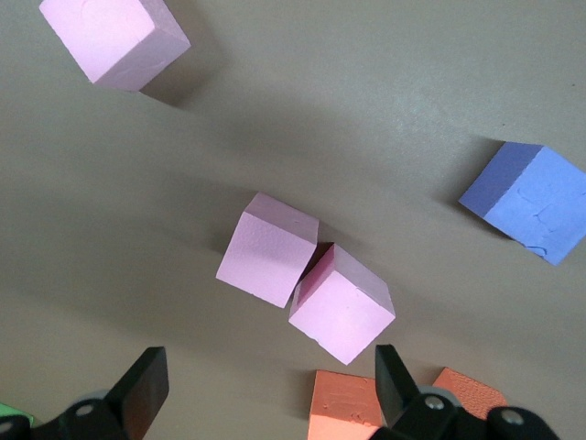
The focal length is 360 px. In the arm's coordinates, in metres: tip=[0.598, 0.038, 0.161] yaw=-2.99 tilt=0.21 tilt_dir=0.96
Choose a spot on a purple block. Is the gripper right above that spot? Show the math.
Purple block: at (527, 192)
Going straight down, the gripper lands at: (299, 265)
Gap right in the picture ≈ 0.152 m
Gap up in the picture ≈ 0.056 m
Picture right, in the arm's axes = (cos(yaw), sin(yaw)) = (cos(-2.99), sin(-2.99)) = (-0.989, -0.151)
Picture up, in the arm's axes = (-sin(yaw), cos(yaw)) = (0.151, -0.989)
Move = gap right · picture right + gap up · picture up = 0.152 · (-0.989, -0.151) + 0.056 · (0.151, -0.989) = (-0.142, -0.078) m
New position = tip + move = (0.598, 0.038) + (-0.142, -0.078) = (0.456, -0.040) m
Length of the move = √((-0.142)² + (-0.078)²) = 0.162 m
Lined up (within 0.02 m)? 0.162 ≥ 0.02, so no
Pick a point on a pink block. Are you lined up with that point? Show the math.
Pink block: at (342, 307)
Going straight down, the gripper lands at: (299, 265)
Gap right in the picture ≈ 0.033 m
Gap up in the picture ≈ -0.035 m
Picture right, in the arm's axes = (cos(yaw), sin(yaw)) = (cos(-2.99), sin(-2.99)) = (-0.989, -0.151)
Picture up, in the arm's axes = (-sin(yaw), cos(yaw)) = (0.151, -0.989)
Move = gap right · picture right + gap up · picture up = 0.033 · (-0.989, -0.151) + (-0.035) · (0.151, -0.989) = (-0.038, 0.030) m
New position = tip + move = (0.598, 0.038) + (-0.038, 0.030) = (0.560, 0.068) m
Length of the move = √((-0.038)² + 0.030²) = 0.048 m
Lined up (within 0.02 m)? 0.048 ≥ 0.02, so no
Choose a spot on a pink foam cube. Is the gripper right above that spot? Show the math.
Pink foam cube: at (273, 243)
Going straight down, the gripper lands at: (299, 265)
Gap right in the picture ≈ -0.019 m
Gap up in the picture ≈ 0.016 m
Picture right, in the arm's axes = (cos(yaw), sin(yaw)) = (cos(-2.99), sin(-2.99)) = (-0.989, -0.151)
Picture up, in the arm's axes = (-sin(yaw), cos(yaw)) = (0.151, -0.989)
Move = gap right · picture right + gap up · picture up = -0.019 · (-0.989, -0.151) + 0.016 · (0.151, -0.989) = (0.021, -0.013) m
New position = tip + move = (0.598, 0.038) + (0.021, -0.013) = (0.619, 0.025) m
Length of the move = √(0.021² + (-0.013)²) = 0.025 m
Lined up (within 0.02 m)? 0.025 ≥ 0.02, so no
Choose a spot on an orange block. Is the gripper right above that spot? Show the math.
Orange block: at (477, 396)
Going straight down, the gripper lands at: (299, 265)
Gap right in the picture ≈ 0.156 m
Gap up in the picture ≈ -0.137 m
Picture right, in the arm's axes = (cos(yaw), sin(yaw)) = (cos(-2.99), sin(-2.99)) = (-0.989, -0.151)
Picture up, in the arm's axes = (-sin(yaw), cos(yaw)) = (0.151, -0.989)
Move = gap right · picture right + gap up · picture up = 0.156 · (-0.989, -0.151) + (-0.137) · (0.151, -0.989) = (-0.175, 0.112) m
New position = tip + move = (0.598, 0.038) + (-0.175, 0.112) = (0.423, 0.150) m
Length of the move = √((-0.175)² + 0.112²) = 0.208 m
Lined up (within 0.02 m)? 0.208 ≥ 0.02, so no
